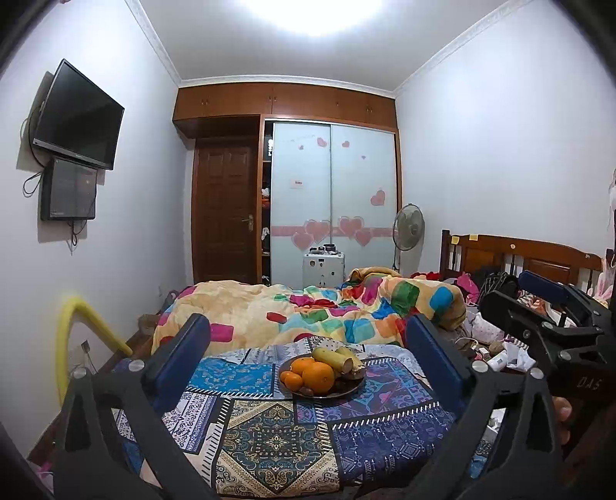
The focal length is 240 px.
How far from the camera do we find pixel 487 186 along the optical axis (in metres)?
1.246

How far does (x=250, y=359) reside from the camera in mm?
660

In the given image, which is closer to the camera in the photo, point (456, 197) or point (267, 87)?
point (456, 197)

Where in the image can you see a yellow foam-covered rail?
(63, 340)

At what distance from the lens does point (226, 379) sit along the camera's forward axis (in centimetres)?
45.9

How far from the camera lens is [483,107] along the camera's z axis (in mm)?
1104

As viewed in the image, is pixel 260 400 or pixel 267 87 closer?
pixel 260 400

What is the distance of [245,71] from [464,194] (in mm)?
2432

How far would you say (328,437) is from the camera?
0.968 feet

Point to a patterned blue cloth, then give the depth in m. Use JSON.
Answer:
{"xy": [269, 434], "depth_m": 0.301}

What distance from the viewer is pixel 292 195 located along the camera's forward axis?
233.6 cm

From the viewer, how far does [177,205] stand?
247.7 cm

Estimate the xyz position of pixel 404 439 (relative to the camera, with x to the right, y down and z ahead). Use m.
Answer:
(0.155, 0.309, 0.266)

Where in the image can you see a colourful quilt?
(308, 307)

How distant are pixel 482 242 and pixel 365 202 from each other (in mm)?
1338

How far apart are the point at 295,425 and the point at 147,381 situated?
376 millimetres

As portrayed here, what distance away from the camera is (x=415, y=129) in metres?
2.055

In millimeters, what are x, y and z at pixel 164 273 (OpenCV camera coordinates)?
(-1474, 259, 2081)

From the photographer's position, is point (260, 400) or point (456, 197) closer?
point (260, 400)

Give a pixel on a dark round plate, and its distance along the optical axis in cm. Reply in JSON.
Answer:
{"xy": [346, 390], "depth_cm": 41.5}

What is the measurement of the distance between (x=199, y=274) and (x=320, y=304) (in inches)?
85.54
